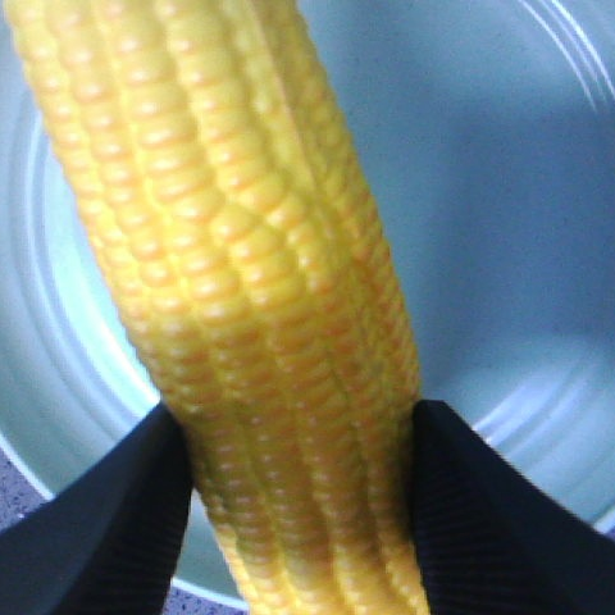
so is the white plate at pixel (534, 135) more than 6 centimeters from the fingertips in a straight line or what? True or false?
true
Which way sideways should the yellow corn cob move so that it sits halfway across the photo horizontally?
right
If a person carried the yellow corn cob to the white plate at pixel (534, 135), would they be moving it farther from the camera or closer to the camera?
farther
